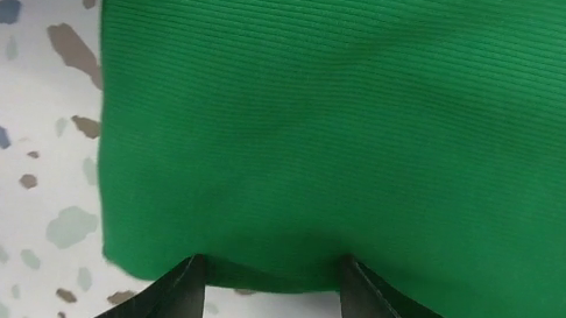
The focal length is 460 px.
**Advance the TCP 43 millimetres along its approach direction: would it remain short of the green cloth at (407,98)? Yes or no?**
no

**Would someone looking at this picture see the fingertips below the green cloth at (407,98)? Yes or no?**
yes

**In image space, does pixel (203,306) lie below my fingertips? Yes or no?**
yes

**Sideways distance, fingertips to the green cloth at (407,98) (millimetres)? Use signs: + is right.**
+37

